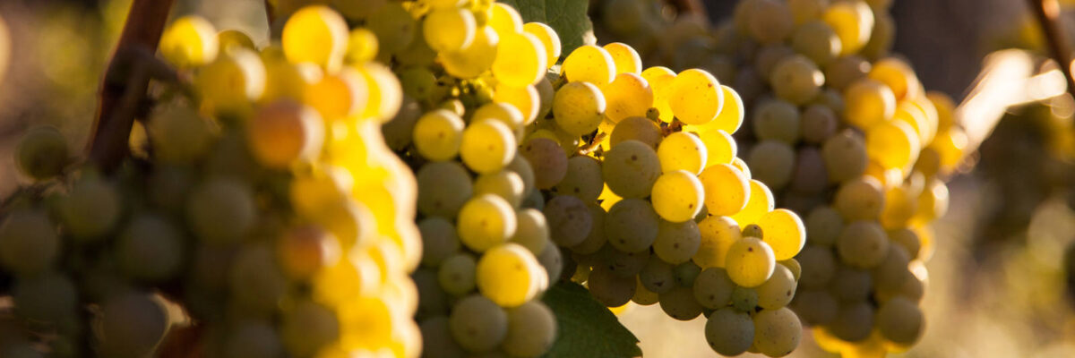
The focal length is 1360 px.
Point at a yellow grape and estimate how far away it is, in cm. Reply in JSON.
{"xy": [285, 134], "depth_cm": 24.7}
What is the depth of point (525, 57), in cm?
32.1
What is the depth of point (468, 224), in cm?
30.2
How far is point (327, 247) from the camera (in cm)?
24.8
